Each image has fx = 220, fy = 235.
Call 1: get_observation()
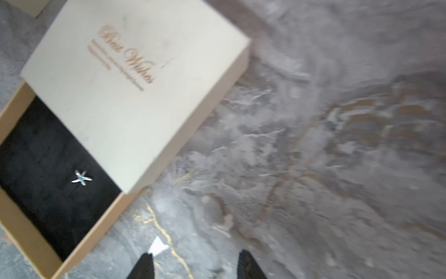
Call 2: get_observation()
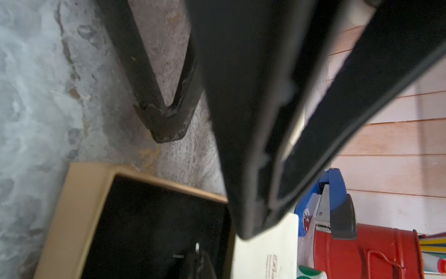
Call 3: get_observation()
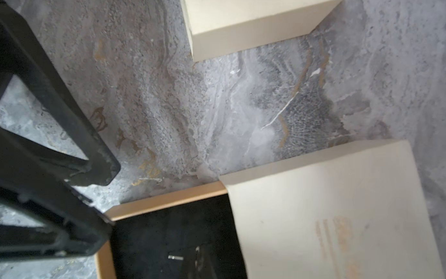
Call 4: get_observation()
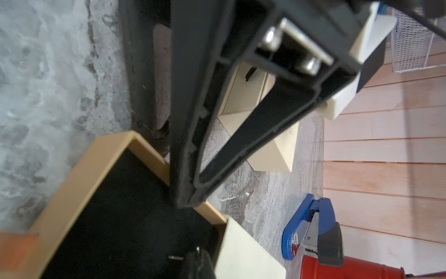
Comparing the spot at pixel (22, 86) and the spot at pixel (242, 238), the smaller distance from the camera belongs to the spot at pixel (22, 86).
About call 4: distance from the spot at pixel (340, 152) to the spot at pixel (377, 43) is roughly four hundred ninety-five millimetres
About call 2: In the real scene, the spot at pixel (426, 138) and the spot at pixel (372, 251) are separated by two hundred ninety-eight millimetres, point to point.
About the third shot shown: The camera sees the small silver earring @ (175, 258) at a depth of one hundred nineteen millimetres.
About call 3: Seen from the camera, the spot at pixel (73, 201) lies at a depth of sixty-five millimetres.
